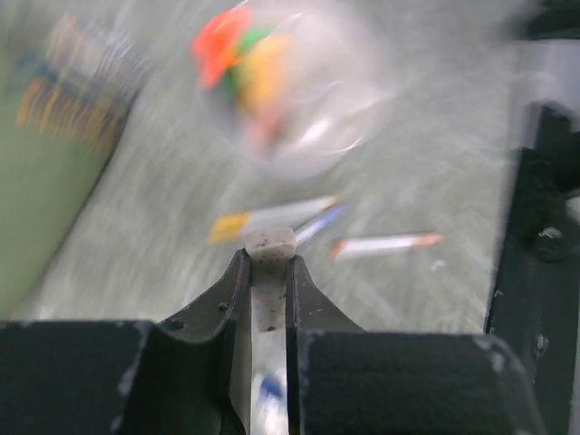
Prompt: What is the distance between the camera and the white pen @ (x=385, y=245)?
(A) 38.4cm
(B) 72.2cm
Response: (A)

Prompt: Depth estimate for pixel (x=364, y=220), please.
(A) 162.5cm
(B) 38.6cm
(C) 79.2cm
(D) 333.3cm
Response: (B)

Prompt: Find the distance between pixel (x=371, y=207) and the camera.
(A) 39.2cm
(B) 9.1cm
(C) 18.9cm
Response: (A)

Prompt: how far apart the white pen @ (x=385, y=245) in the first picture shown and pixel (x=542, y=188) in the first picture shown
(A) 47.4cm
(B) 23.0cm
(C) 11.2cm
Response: (B)

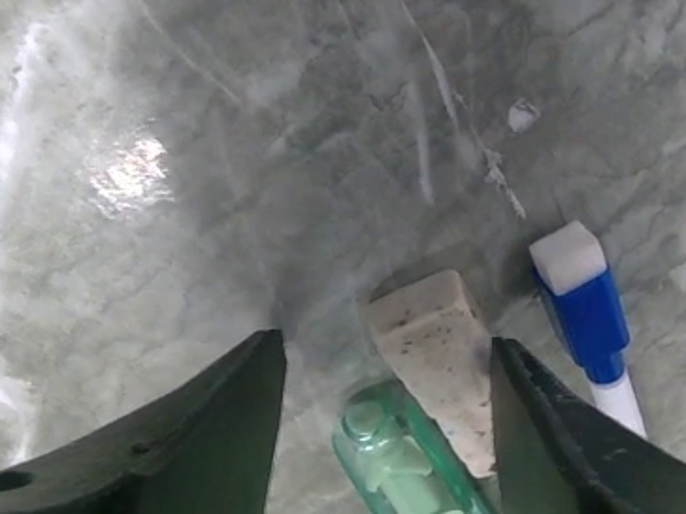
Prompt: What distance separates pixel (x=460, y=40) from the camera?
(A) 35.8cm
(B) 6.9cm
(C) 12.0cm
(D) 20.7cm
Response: (C)

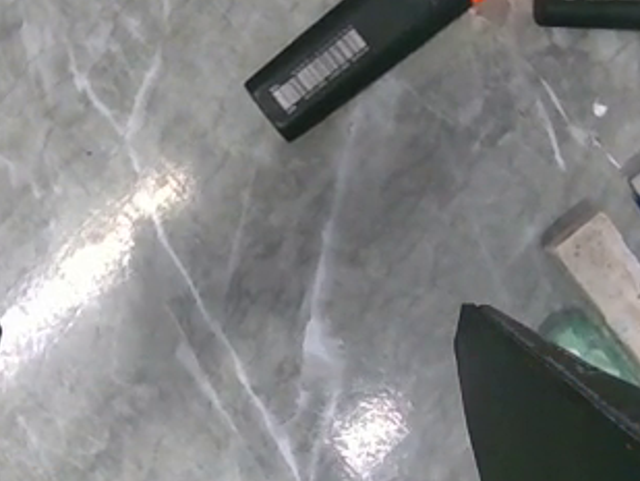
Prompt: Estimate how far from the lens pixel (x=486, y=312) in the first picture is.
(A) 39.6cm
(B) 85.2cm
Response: (A)

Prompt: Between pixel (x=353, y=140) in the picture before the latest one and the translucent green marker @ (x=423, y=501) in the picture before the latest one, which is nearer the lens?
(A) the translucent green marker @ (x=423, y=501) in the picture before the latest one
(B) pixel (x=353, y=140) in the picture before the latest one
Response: (B)

